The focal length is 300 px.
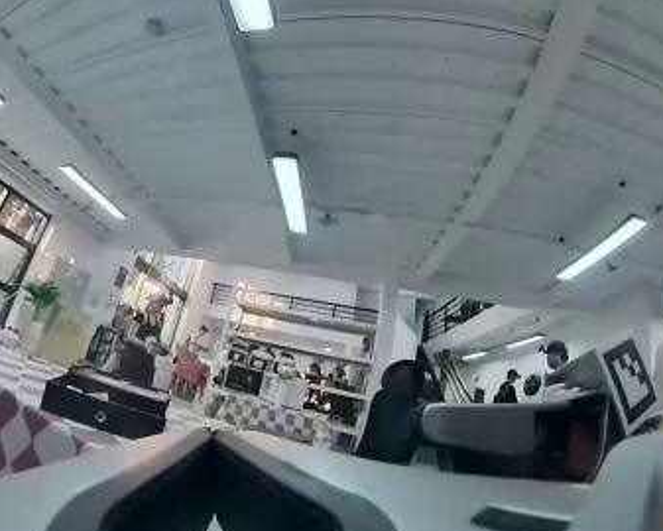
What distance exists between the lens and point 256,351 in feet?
13.19

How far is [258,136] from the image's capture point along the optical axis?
7.414ft

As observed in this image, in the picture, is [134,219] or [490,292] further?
[490,292]

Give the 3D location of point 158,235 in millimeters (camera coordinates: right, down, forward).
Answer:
(-2803, -543, 4311)

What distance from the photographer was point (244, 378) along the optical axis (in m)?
2.76

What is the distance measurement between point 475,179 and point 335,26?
1877mm

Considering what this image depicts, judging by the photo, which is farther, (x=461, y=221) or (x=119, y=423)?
(x=461, y=221)

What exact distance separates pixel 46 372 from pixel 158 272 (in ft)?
14.04

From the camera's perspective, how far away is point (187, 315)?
14.260 ft

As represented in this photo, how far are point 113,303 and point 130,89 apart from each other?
3.76 metres

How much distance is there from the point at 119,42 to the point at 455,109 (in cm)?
257.2

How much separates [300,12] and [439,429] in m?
2.16

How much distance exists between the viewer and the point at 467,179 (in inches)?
113.42

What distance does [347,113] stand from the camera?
2.32m

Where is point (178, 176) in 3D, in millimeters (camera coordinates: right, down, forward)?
(-1778, -1125, 3169)

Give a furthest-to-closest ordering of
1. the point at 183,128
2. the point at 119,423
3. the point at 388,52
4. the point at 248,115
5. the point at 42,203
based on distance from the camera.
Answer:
the point at 42,203, the point at 183,128, the point at 248,115, the point at 388,52, the point at 119,423

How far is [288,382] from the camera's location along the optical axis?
2.40 m

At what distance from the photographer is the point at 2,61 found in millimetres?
1190

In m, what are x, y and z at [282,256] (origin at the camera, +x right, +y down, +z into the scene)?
(-0.764, -0.144, 4.727)

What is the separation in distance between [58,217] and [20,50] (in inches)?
130.93

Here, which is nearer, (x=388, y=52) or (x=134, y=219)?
(x=388, y=52)

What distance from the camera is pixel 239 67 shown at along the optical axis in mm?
1657

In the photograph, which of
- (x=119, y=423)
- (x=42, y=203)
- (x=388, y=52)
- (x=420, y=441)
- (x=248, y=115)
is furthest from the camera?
(x=42, y=203)
